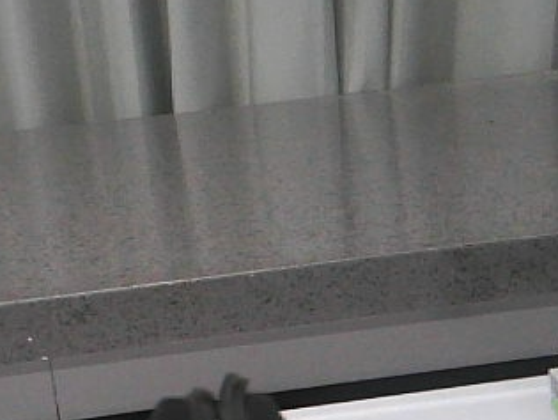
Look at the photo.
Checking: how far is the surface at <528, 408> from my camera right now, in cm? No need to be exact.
About 53 cm.

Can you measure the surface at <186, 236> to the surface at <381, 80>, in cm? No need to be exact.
About 62 cm.

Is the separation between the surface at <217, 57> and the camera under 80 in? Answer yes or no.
Yes.

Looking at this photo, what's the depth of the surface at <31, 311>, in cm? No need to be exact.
About 50 cm.

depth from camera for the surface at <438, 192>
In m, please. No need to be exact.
About 0.65 m.

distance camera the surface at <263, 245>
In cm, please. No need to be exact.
About 56 cm.

